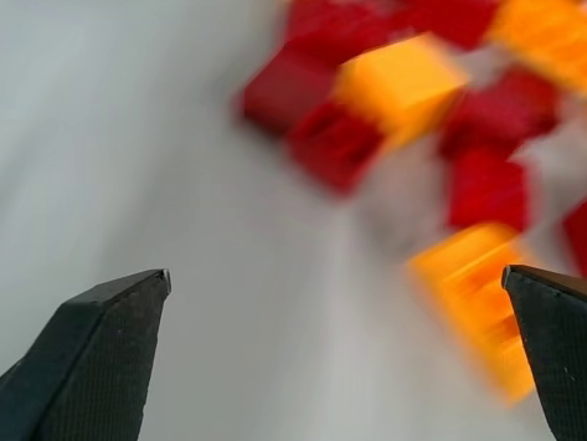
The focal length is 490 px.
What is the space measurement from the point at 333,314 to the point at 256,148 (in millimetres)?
74

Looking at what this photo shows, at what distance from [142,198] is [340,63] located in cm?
9.8

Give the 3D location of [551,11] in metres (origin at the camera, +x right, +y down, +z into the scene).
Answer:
(0.122, -0.099, 0.228)

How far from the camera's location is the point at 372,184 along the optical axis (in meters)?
0.20

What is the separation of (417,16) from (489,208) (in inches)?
4.46

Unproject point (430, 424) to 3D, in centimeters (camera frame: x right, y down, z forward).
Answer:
(4.5, 6.6, 15.5)

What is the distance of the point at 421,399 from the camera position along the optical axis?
159 millimetres

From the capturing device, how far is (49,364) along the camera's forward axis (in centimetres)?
6.4

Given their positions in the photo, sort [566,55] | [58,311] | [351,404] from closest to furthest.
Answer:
[58,311]
[351,404]
[566,55]

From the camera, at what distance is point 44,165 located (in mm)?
184

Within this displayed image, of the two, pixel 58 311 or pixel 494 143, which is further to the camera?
pixel 494 143

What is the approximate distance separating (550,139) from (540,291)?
16.4 centimetres

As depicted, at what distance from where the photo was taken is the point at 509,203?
185mm

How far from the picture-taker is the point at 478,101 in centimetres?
20.0

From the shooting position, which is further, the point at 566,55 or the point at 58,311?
the point at 566,55

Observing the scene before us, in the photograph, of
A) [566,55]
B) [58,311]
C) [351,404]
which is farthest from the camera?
[566,55]

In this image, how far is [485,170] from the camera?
0.19m

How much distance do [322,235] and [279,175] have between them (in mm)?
30

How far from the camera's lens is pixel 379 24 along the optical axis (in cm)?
21.9

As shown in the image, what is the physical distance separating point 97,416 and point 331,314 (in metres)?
0.11

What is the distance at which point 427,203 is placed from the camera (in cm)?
19.8

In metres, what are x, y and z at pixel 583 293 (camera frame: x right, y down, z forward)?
(0.046, 0.012, 0.075)

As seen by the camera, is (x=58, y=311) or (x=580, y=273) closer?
(x=58, y=311)
